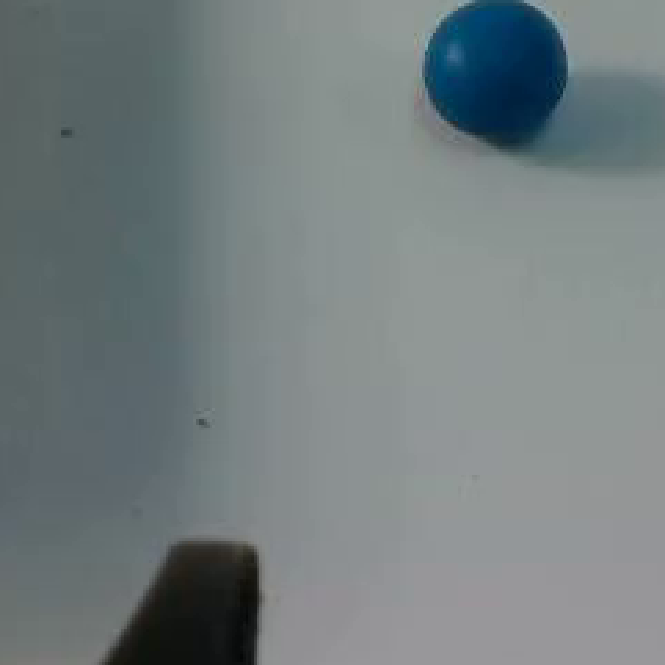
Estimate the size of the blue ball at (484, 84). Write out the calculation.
Real size ≈ 4.4 cm
Edge pixels: (456, 127), (535, 8)
Size in the image = √((535 - 456)² + (127 - 8)²) = 143 px
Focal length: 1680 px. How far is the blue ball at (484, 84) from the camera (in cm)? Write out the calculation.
Depth = focal length · real size / size in the image = 1680 · 4.4 / 143 = 51.7 cm
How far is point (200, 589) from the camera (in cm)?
10.6
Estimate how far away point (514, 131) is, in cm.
52.1
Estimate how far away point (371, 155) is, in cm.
53.5
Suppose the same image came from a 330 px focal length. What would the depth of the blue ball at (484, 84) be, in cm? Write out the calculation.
Depth = focal length · real size / size in the image = 330 · 4.4 / 143 = 10.2 cm
